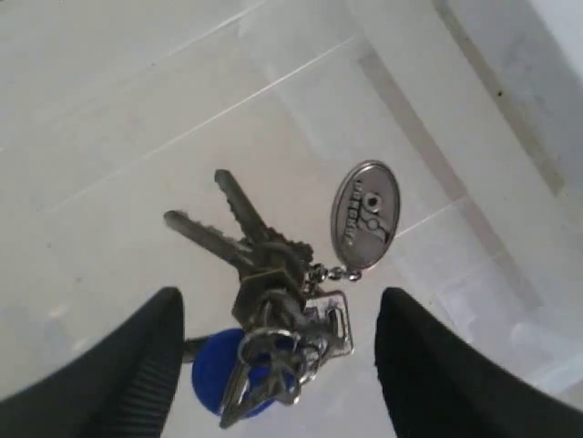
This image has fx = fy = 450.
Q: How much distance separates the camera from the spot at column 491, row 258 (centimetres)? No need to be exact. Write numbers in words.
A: thirty-three centimetres
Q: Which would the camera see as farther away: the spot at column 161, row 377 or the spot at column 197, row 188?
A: the spot at column 197, row 188
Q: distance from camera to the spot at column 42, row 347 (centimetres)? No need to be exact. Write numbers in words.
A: twenty-seven centimetres
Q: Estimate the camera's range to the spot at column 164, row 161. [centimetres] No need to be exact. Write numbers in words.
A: thirty centimetres
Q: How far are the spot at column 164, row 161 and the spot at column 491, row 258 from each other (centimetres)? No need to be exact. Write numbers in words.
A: twenty-four centimetres
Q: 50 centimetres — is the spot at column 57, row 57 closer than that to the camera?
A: yes
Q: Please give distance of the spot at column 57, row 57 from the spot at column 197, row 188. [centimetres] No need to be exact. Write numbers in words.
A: twelve centimetres
